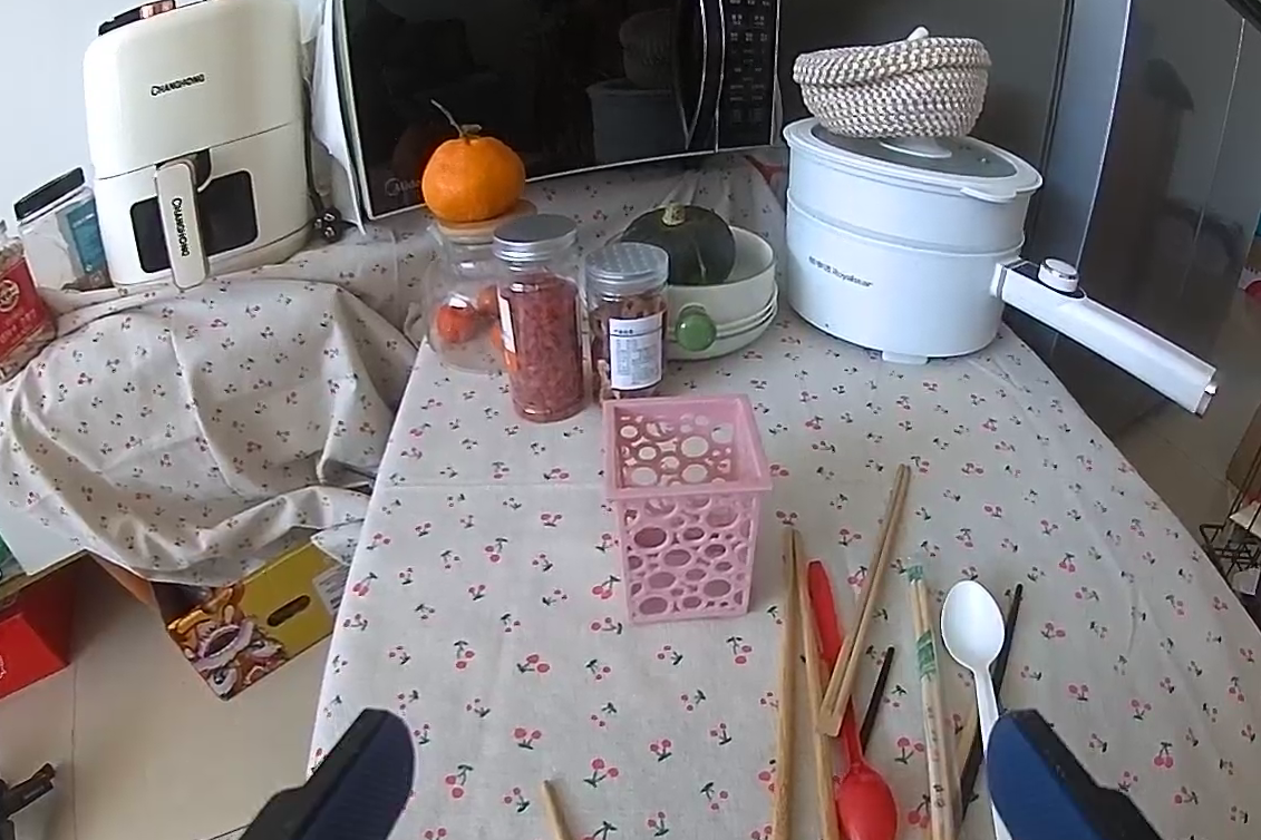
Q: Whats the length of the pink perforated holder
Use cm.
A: 12.0 centimeters
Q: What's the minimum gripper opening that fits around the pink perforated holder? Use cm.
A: 6.9 centimeters
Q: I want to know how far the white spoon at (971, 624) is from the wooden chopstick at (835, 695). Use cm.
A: 9.7 centimeters
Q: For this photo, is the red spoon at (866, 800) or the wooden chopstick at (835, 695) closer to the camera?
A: The red spoon
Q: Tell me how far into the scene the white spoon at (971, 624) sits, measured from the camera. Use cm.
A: 36.0 centimeters
